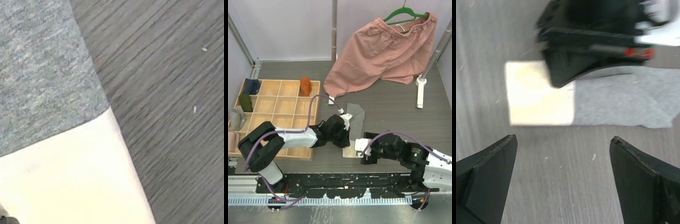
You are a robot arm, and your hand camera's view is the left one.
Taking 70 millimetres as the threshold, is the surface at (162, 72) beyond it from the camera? Yes
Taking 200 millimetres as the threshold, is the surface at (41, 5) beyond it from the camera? No
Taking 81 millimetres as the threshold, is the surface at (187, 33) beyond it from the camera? Yes
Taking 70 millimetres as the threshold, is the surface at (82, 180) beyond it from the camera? Yes
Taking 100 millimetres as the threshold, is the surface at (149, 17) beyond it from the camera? Yes
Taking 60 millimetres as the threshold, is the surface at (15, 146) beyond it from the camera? Yes
